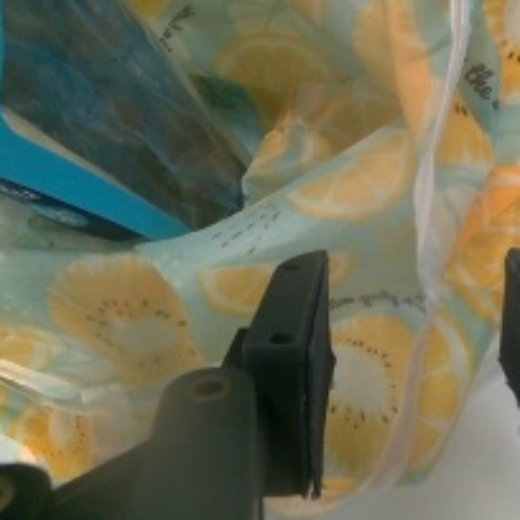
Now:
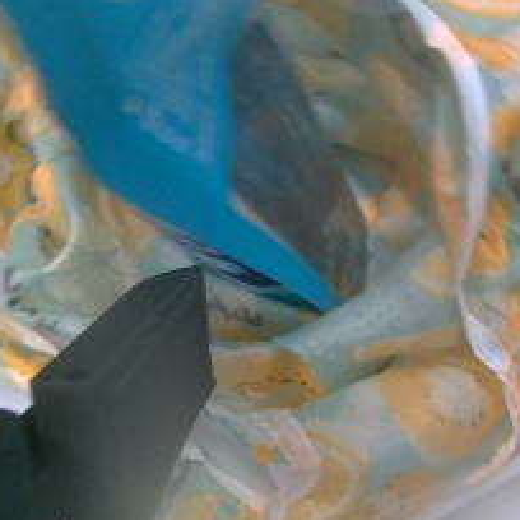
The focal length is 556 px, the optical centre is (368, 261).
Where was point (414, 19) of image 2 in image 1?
out of view
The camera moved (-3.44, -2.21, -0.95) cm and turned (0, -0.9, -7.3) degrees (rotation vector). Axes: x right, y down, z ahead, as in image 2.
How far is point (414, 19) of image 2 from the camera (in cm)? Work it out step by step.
In image 1: out of view, so can't triangulate
Estimated depth ~ 15.9 cm
